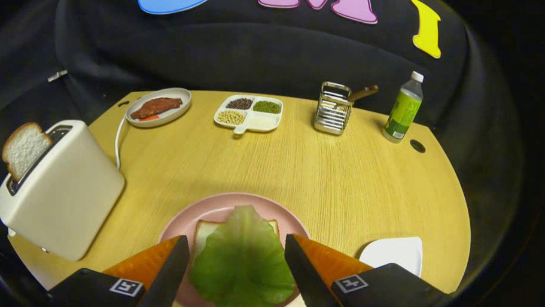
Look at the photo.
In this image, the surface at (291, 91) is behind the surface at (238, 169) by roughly twenty-eight centimetres.
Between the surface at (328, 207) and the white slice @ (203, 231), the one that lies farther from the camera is the surface at (328, 207).
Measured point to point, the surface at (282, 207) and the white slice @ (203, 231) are eleven centimetres apart.
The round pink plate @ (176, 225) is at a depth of twenty-three centimetres.
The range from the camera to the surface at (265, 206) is twenty-seven centimetres.
